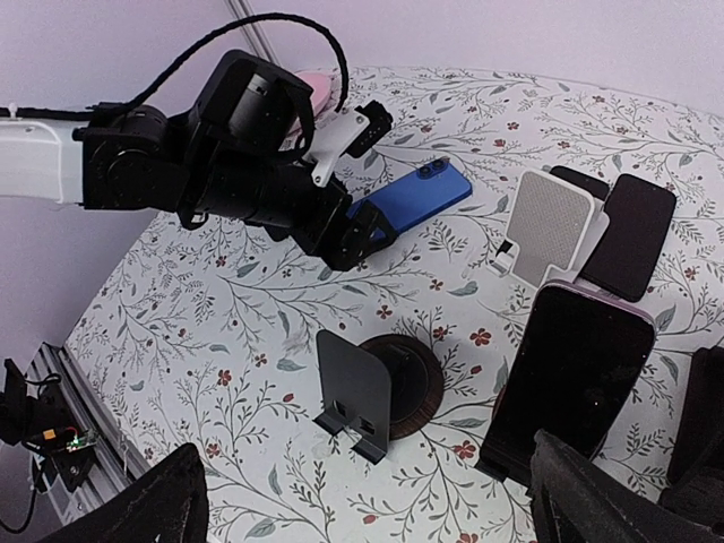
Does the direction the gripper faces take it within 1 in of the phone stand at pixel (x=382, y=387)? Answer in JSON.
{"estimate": false}
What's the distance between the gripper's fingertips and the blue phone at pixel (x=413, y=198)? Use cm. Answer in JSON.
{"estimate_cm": 35.0}
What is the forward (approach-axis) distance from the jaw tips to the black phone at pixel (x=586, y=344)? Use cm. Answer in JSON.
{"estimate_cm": 8.1}
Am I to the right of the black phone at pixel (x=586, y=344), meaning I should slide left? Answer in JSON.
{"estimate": false}
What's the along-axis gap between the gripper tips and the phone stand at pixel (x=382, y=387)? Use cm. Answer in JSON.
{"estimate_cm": 12.4}
